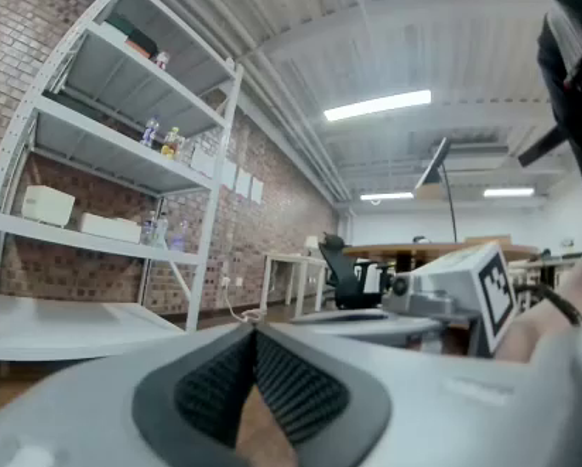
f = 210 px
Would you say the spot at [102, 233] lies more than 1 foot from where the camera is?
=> Yes.
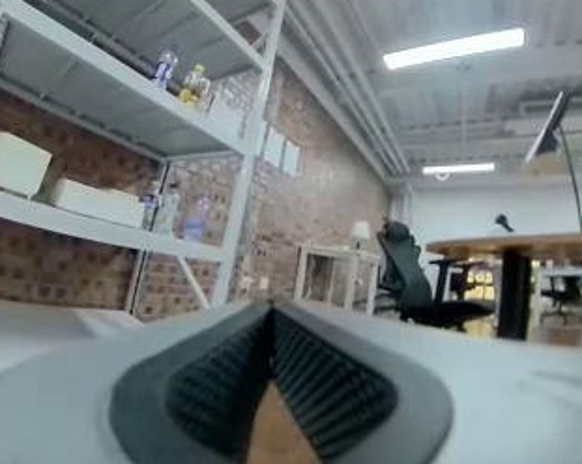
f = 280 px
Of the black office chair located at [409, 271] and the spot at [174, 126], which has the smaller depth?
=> The spot at [174, 126].
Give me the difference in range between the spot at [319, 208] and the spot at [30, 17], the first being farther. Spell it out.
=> Nine feet.
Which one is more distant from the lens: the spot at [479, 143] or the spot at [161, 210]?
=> The spot at [479, 143].
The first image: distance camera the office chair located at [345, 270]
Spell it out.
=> Seven feet.
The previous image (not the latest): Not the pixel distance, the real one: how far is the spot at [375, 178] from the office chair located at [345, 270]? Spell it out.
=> Ten feet.
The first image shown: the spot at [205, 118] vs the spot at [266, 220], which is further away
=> The spot at [266, 220].
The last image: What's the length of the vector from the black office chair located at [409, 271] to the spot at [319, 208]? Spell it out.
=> Four feet.
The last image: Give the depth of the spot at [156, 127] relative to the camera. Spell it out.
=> Three feet.
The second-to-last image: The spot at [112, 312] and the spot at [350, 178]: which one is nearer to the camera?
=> The spot at [112, 312].
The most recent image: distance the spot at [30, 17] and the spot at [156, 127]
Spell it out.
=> Two feet.
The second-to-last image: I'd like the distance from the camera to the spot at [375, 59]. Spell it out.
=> Six feet.
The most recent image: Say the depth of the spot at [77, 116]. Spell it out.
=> Three feet.
